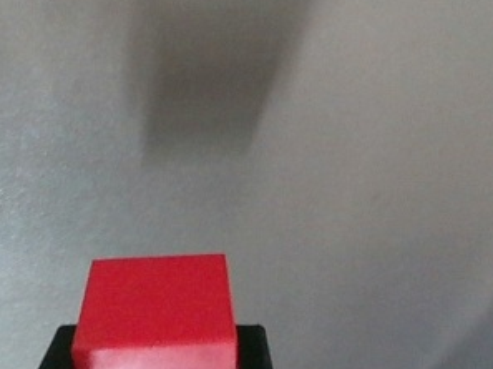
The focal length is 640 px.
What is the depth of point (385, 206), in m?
0.24
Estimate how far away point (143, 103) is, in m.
0.21
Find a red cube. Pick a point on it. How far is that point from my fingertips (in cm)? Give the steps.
Where the fingertips would meet: pixel (160, 358), depth ~ 16.4 cm
Red cube: pixel (156, 328), depth ~ 14.0 cm
Ahead = object depth - fingertip depth = 14.0 - 16.4 = -2.4 cm
Right of the fingertips ~ 0.1 cm
Down from the fingertips ~ -1.5 cm
Total distance = sqrt(ahead**2 + right**2 + down**2) = sqrt((-2.4)**2 + 0.1**2 + (-1.5)**2) = 2.8 cm
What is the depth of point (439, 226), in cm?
24.3
